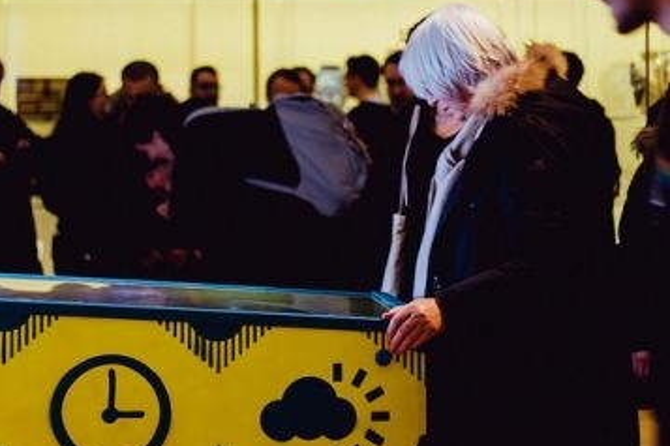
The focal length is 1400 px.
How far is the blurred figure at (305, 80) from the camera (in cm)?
816.4
